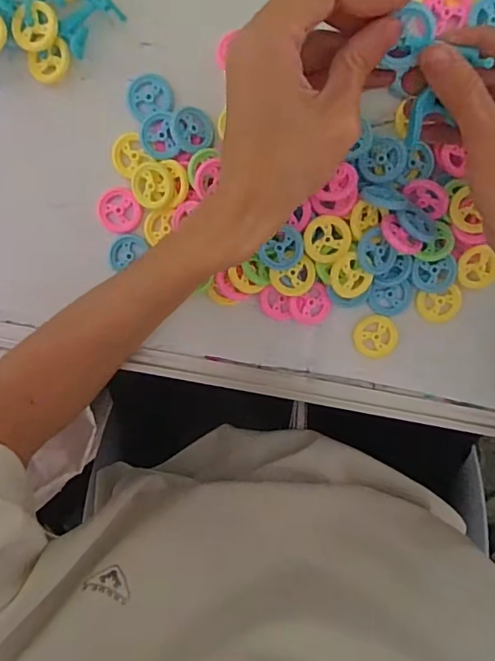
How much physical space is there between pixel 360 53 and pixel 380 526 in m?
0.316

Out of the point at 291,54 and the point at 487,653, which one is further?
the point at 487,653

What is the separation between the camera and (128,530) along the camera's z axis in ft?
1.101

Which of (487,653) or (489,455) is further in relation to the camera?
(489,455)

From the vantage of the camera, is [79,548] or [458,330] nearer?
[79,548]

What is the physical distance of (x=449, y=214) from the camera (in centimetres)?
32.0

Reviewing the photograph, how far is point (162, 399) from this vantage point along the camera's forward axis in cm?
50.7

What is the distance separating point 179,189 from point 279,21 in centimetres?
13.0

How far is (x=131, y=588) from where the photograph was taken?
0.980 feet

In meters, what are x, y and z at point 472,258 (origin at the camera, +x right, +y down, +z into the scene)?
(0.150, -0.048, 0.334)

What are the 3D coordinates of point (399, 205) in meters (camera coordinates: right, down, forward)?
(0.094, -0.078, 0.313)

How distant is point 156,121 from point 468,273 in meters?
0.227

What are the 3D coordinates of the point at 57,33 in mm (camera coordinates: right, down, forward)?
(-118, -184, 312)

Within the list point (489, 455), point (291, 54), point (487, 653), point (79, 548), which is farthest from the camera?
point (489, 455)

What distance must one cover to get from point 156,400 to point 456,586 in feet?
1.010

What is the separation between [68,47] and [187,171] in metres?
0.105

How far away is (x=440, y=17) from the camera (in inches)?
12.28

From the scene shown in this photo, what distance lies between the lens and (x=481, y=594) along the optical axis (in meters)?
0.314

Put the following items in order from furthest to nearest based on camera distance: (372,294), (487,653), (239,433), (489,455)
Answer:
(489,455)
(239,433)
(372,294)
(487,653)

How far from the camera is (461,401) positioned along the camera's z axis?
1.167 feet

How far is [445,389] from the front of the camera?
364 millimetres

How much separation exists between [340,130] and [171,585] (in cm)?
27.6

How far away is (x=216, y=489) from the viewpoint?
407 mm
